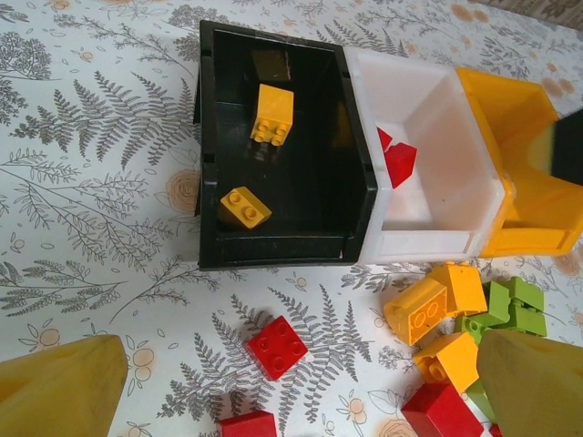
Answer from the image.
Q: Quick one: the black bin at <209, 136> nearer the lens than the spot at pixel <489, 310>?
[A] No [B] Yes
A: [B] Yes
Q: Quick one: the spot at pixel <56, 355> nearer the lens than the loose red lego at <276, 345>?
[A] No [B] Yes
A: [B] Yes
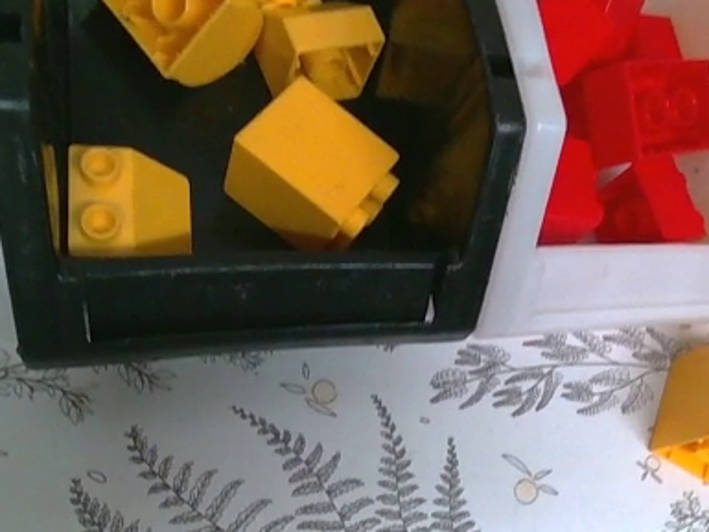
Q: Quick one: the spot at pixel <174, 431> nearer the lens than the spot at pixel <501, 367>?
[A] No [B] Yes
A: [B] Yes
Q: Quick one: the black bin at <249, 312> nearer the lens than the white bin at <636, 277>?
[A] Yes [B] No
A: [A] Yes
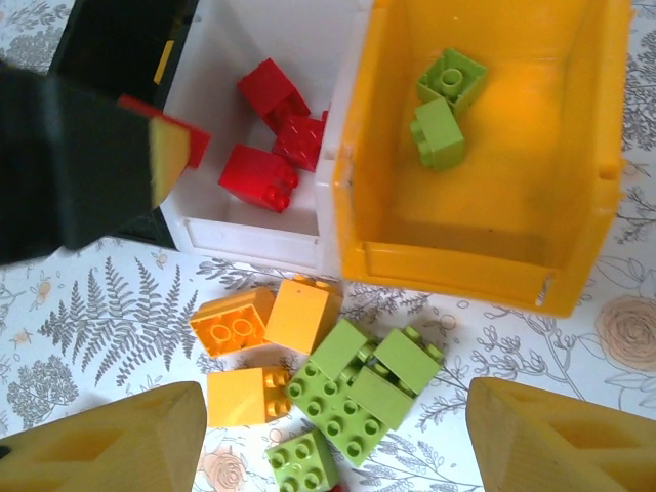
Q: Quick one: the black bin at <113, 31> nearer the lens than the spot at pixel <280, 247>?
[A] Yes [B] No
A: [B] No
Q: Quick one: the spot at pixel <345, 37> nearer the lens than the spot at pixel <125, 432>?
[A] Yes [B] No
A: [B] No
